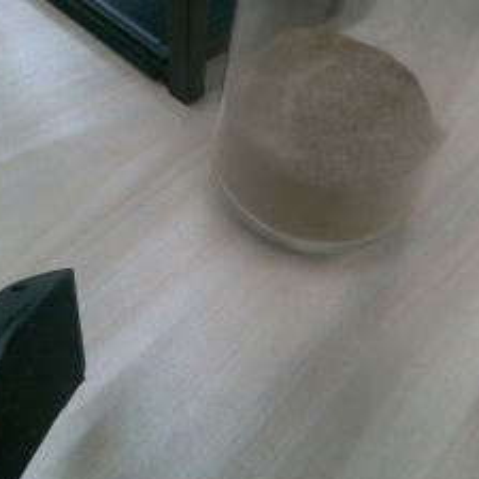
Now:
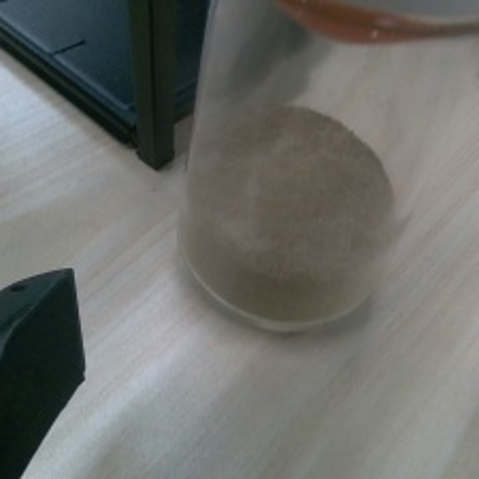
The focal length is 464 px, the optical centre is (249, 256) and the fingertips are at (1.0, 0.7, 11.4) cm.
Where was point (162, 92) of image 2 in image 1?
[197, 23]
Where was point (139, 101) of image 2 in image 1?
[173, 31]
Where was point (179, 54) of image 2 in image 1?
out of view
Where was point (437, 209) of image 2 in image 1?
[470, 151]
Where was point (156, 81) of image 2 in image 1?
[189, 7]
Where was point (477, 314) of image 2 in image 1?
out of view
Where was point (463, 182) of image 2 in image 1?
out of view
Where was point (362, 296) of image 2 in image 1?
[398, 217]
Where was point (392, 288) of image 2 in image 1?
[425, 222]
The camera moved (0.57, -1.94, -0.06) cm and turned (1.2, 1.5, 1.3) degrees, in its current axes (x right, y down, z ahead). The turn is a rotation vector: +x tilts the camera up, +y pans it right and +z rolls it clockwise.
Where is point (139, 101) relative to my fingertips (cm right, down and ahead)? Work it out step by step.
In image 1: (173, 31)
Lens distortion: small
Corrected for the turn = (173, 31) rotated by (-1.2, -1.5, -1.3) degrees = (156, 44)
Shift in y = 44 − 101 = -57 px
Pixels from centre = 44 − 256 = -212 px
Depth = (focal length × move down − pixels from centre × move ahead) / shift = (464 × (-1.94) − (-212) × (-0.06)) / (-57) = (-900.16 − 12.72) / (-57) = -912.88 / (-57) = 16.0 cm
Right of the camera = (x − centre x) × depth / focal length = (139 − 249) × 16.0 / 464 = -3.8 cm
Down from the camera = (y − centre y) × depth / focal length = (101 − 256) × 16.0 / 464 = -5.3 cm
From the fingertips = (right, down, depth) − fingertips = (-3.8, -5.3, 16.0) − (1.0, 0.7, 11.4) = (-4.8, -6.0, 4.6) cm
Between the fingers? no
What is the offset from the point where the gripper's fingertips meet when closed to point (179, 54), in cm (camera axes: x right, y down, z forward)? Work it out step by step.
In image 1: out of view, so can't triangulate
Depth ≈ 19.0 cm
Right of the camera = (x − centre x) × depth / focal length = (179 − 249) × 19.0 / 464 = -2.9 cm
Down from the camera = (y − centre y) × depth / focal length = (54 − 256) × 19.0 / 464 = -8.3 cm
From the fingertips = (right, down, depth) − fingertips = (-2.9, -8.3, 19.0) − (1.0, 0.7, 11.4) = (-3.9, -9.0, 7.6) cm
Between the fingers? no
